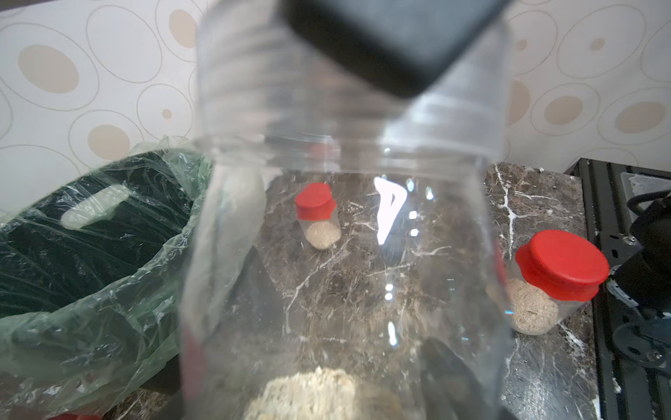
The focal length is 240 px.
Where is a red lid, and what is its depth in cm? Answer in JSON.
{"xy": [562, 264], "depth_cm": 24.1}
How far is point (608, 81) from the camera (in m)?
0.44
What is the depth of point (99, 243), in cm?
27.1
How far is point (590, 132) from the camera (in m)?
0.50
